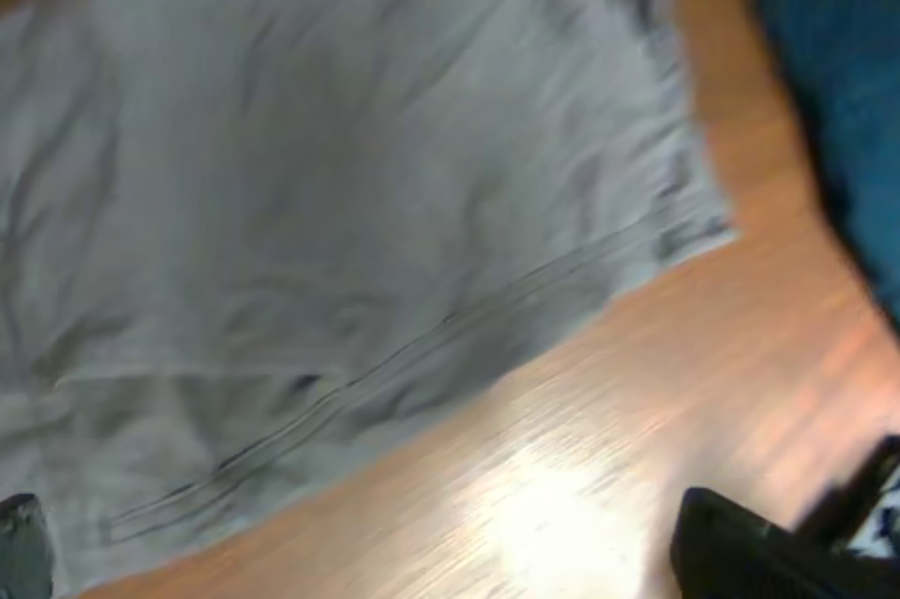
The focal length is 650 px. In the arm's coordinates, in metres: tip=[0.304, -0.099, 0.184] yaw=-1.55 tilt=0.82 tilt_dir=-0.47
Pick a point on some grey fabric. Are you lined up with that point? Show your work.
Grey fabric: pixel (256, 189)
Going straight down, the gripper lands at: (149, 480)
Offset right in the image ≈ 0.041 m
Offset up in the image ≈ 0.142 m
Image right, in the arm's axes = (cos(yaw), sin(yaw)) = (cos(-1.55), sin(-1.55)) = (0.021, -1.000)
Image up, in the arm's axes = (-sin(yaw), cos(yaw)) = (1.000, 0.021)
Move = offset right · image right + offset up · image up = 0.041 · (0.021, -1.000) + 0.142 · (1.000, 0.021) = (0.143, -0.038) m
Target = tip + move = (0.304, -0.099) + (0.143, -0.038) = (0.447, -0.137) m
Distance to move = √(0.143² + (-0.038)²) = 0.148 m
Lined up (within 0.02 m)? 0.148 ≥ 0.02, so no
